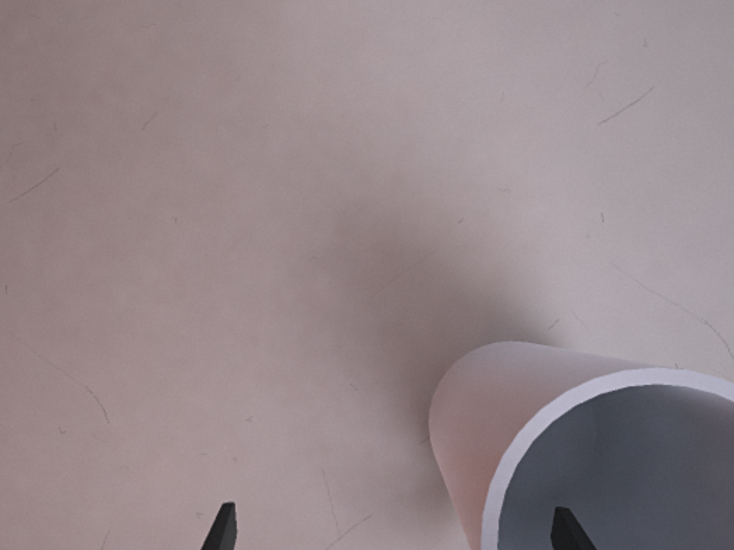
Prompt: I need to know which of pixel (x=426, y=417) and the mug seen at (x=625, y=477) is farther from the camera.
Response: Pixel (x=426, y=417) is more distant.

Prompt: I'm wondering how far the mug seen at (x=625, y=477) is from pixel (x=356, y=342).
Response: 10.3 centimetres or so.

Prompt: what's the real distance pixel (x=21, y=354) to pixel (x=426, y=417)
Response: Best guess: 16.9 centimetres.

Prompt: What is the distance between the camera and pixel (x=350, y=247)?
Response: It's about 20.9 centimetres away.

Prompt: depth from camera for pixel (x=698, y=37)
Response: I'd estimate 21.2 centimetres.

